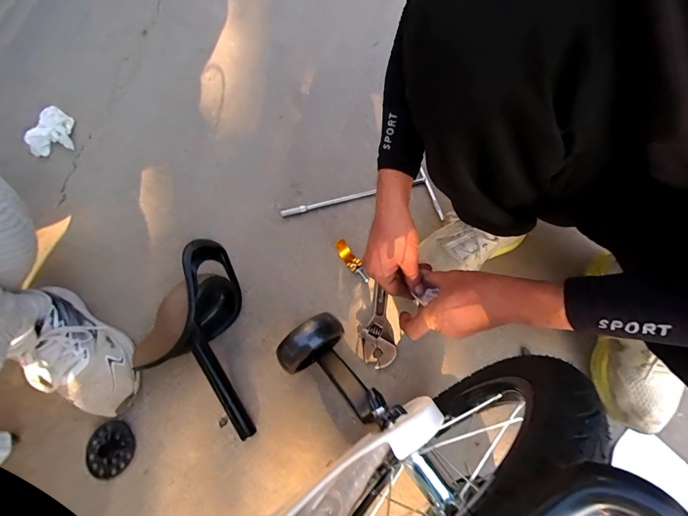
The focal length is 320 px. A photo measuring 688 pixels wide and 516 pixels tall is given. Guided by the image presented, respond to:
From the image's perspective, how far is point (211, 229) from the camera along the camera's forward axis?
60.6 centimetres

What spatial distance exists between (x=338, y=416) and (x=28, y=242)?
473 millimetres

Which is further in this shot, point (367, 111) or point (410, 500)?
point (367, 111)

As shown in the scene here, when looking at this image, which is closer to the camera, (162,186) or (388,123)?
(388,123)

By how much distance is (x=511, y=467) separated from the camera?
195 mm

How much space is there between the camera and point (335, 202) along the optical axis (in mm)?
624

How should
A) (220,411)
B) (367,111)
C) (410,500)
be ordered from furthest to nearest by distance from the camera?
1. (367,111)
2. (220,411)
3. (410,500)

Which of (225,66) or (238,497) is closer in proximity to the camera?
(238,497)

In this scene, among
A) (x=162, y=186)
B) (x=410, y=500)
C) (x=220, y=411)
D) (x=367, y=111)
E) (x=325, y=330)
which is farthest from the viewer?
(x=367, y=111)

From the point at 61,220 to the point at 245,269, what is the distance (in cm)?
35.9

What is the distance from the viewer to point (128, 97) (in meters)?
0.773

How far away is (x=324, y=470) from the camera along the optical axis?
45.5 centimetres

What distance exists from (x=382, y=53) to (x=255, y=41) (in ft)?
1.075

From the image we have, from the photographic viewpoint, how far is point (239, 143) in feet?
2.293

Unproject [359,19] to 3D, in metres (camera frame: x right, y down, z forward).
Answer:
(0.040, -0.622, 0.832)

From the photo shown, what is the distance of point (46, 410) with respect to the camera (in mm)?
499

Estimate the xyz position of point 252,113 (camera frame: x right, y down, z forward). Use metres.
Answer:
(-0.211, -0.333, 0.737)

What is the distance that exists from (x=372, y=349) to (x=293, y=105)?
1.892 ft

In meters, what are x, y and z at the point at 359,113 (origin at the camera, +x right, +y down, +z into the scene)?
(0.035, -0.327, 0.724)

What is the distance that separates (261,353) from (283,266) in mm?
157

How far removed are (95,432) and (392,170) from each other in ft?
1.881

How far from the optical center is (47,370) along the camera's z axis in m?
0.439

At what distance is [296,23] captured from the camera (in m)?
0.834
